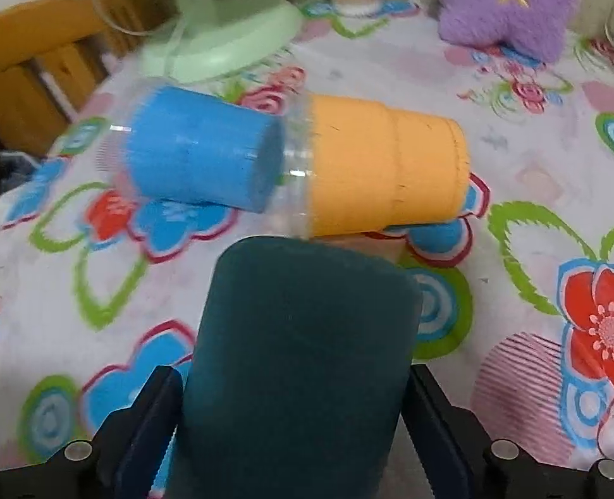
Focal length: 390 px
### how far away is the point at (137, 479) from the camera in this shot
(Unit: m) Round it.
It's roughly 0.07 m from the lens.

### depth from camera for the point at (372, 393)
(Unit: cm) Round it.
9 cm or so.

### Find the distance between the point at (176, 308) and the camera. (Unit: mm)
The depth is 192 mm.

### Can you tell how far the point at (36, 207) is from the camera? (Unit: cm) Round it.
It's roughly 26 cm from the lens.

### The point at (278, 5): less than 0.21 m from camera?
No.

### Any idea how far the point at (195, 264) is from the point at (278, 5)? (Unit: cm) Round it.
Around 29 cm.

